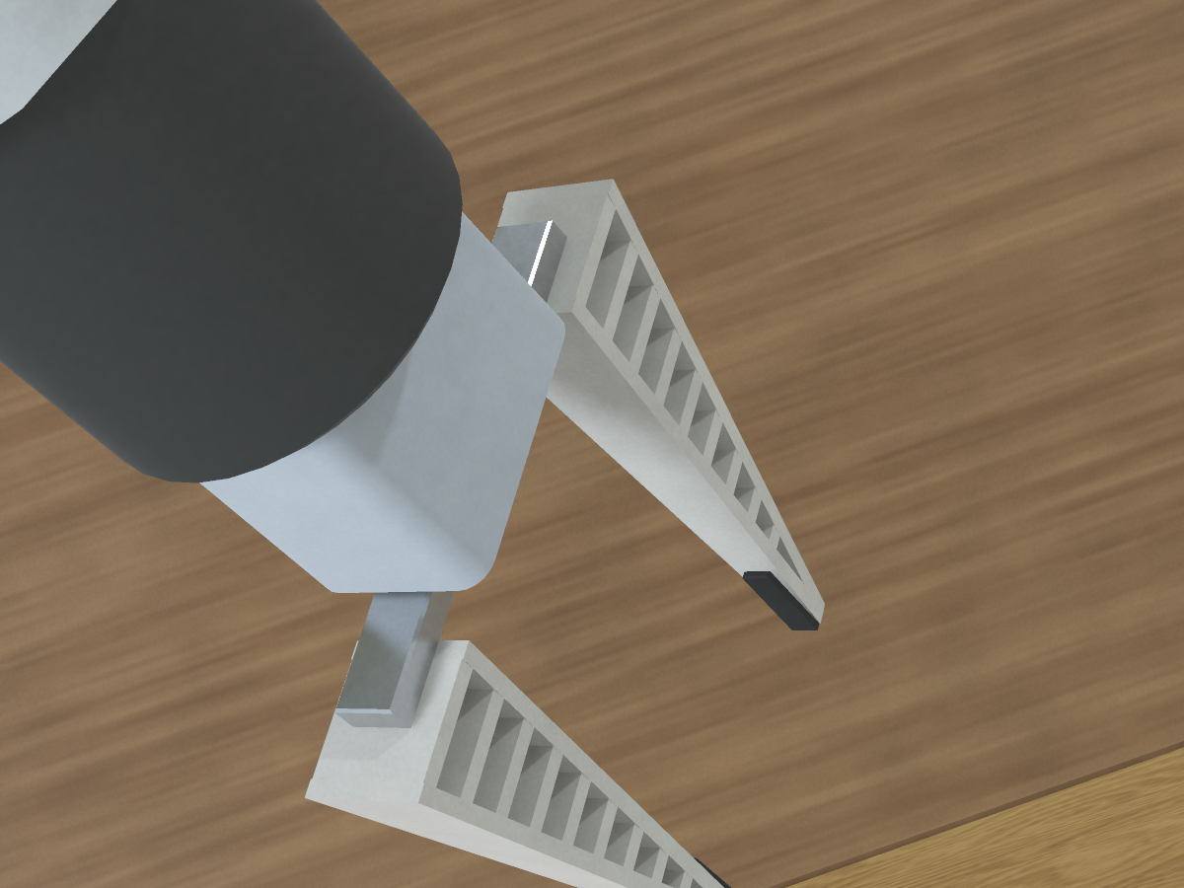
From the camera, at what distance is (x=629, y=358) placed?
0.430 metres

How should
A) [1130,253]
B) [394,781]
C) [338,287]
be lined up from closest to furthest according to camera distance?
[338,287], [394,781], [1130,253]

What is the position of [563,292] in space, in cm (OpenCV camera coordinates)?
(-0.5, -2.5, 41.6)

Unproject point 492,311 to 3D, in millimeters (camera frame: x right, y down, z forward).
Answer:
(-15, -21, 384)

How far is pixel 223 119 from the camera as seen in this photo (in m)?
0.313

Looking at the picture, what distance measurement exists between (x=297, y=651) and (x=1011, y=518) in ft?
0.746

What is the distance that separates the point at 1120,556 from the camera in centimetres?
77.6

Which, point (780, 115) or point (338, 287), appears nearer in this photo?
point (338, 287)

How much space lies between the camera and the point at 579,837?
0.421 metres

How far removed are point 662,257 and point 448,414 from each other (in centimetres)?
42.1

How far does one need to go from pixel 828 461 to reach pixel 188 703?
21.3 centimetres

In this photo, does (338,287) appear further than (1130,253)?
No

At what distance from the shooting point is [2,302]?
31.9 centimetres

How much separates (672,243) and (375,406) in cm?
43.8

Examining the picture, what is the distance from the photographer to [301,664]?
773mm

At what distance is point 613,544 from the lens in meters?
0.777

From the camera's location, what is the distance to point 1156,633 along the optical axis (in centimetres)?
77.3

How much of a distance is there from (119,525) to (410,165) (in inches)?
17.95

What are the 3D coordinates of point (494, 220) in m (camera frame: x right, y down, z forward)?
(-0.031, -0.071, 0.791)

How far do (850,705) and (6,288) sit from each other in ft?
1.609

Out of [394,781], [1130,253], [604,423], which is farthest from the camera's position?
[1130,253]

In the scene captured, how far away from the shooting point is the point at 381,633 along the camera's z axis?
38.7 centimetres
